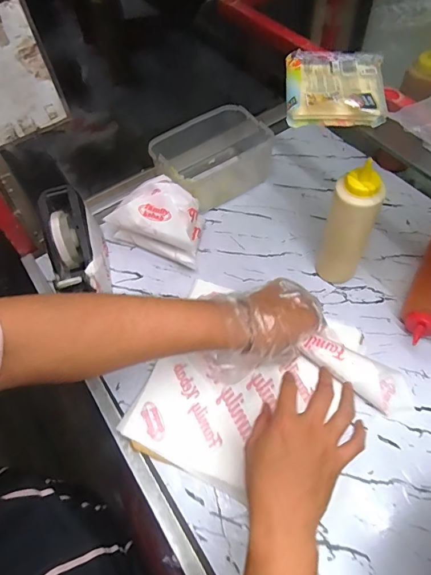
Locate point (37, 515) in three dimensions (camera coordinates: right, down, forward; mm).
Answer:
(-155, 198, 343)

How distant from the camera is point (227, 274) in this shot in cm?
61.3

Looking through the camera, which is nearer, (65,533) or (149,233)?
(65,533)

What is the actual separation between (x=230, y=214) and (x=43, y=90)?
1.075 ft

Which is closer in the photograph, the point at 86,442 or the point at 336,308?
the point at 336,308

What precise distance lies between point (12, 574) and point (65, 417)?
3.951 feet

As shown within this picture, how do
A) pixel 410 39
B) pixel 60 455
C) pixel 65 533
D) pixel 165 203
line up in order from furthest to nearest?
1. pixel 60 455
2. pixel 165 203
3. pixel 410 39
4. pixel 65 533

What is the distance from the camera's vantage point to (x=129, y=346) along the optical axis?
39.5cm

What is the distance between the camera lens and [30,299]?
369mm

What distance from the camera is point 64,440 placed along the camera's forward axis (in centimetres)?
138.2

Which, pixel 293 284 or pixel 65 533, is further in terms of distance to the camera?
pixel 293 284

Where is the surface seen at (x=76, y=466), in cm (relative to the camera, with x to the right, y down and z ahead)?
(-48.0, 62.0, 136.5)

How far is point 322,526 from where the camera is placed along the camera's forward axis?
0.43m

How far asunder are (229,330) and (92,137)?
48.2 centimetres

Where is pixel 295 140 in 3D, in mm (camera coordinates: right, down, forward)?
(155, -287, 771)

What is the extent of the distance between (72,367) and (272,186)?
48.4 centimetres

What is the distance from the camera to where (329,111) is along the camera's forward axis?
390 millimetres

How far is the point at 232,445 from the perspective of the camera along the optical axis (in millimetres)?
483

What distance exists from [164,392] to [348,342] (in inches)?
10.14

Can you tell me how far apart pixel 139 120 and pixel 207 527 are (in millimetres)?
655

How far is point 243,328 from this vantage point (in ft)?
1.42

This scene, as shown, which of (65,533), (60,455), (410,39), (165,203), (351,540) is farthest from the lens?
(60,455)

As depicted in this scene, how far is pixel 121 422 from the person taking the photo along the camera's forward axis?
496mm
